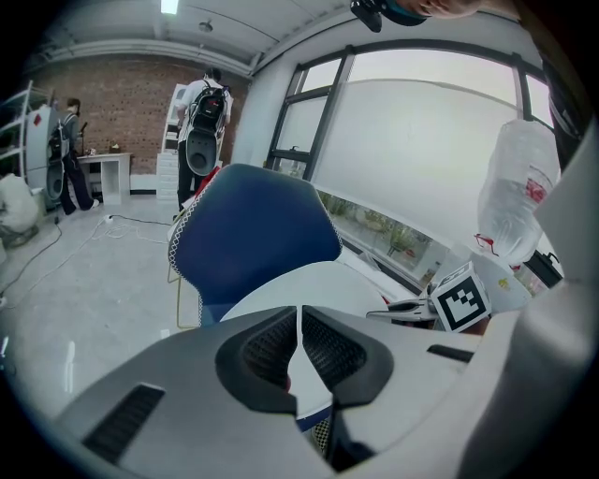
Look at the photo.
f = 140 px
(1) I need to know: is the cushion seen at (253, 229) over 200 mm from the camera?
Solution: Yes
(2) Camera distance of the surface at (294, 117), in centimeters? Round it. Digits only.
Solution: 173
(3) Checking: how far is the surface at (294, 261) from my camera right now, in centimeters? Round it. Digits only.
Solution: 42
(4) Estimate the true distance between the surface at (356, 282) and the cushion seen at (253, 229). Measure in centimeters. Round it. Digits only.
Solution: 25
